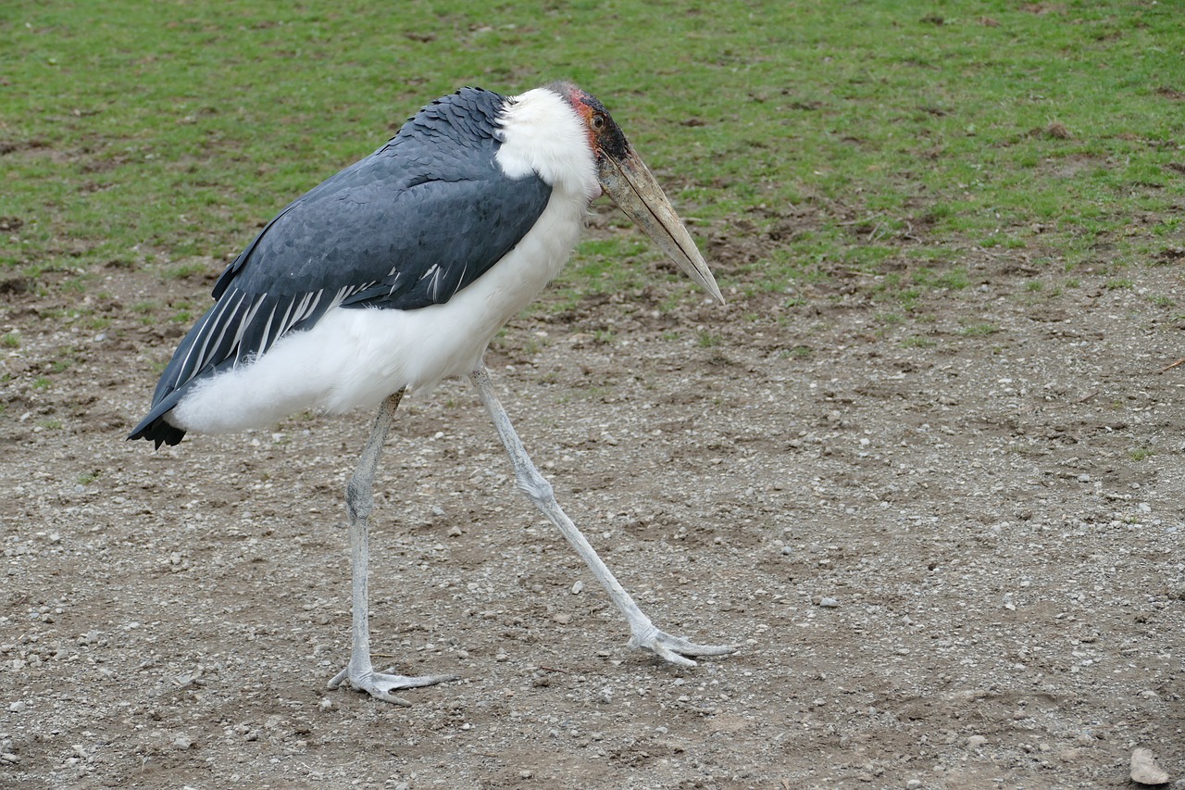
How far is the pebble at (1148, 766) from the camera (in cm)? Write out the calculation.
Opposite edges: (1129, 776), (1169, 776)
True size ≈ 11.0 cm
Size in the image = 1169 − 1129 = 40 px
Focal length ≈ 2530 px
Distance from the camera = focal length × true size / size in the image = 2530 × 11.0 / 40 = 695.8 cm
